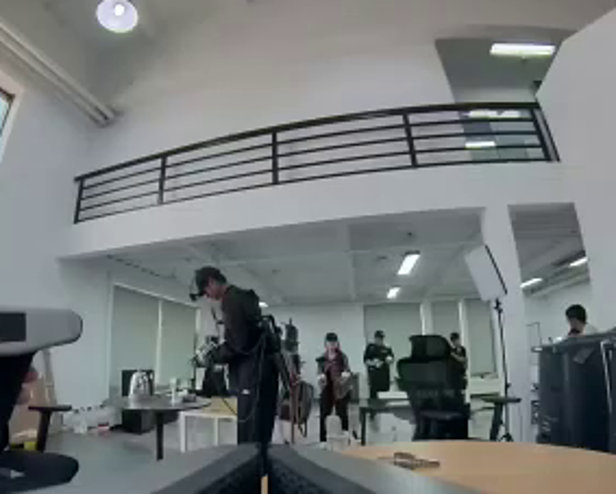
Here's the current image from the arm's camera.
How far is the spot at (53, 253) from me, looking through this camera?
approx. 4.0 meters
For this image, determine the depth of the spot at (188, 127).
approx. 4.6 meters
Based on this photo, what's the distance between the spot at (329, 127) and the spot at (53, 253)?
approx. 4.3 meters
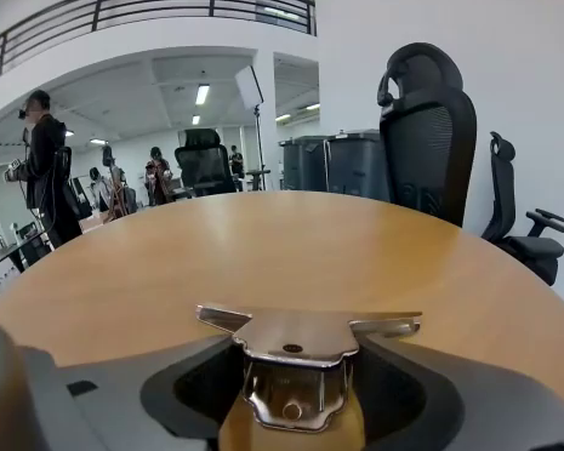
How far is the spot at (377, 181) from me, looking through this camera?
approx. 1.5 meters
For this image, determine the depth of the spot at (364, 102).
approx. 2.1 meters
Based on this photo, what's the distance between the spot at (301, 170) and the spot at (201, 158)?
approx. 1.2 meters
